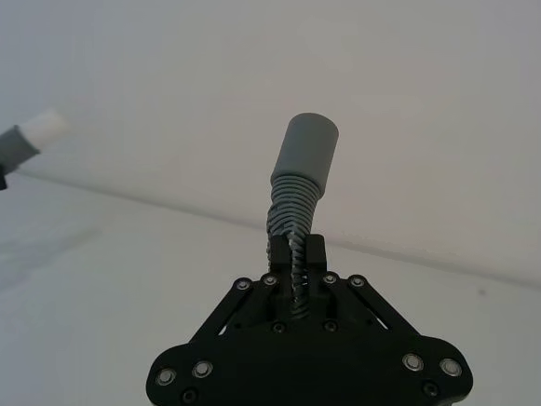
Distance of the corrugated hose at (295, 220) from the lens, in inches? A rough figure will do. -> 7 inches
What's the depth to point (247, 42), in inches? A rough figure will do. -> 15 inches
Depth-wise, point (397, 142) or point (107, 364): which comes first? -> point (107, 364)
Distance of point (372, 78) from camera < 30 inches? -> yes
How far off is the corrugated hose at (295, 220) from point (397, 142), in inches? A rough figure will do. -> 10 inches
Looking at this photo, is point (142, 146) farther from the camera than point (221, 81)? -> yes
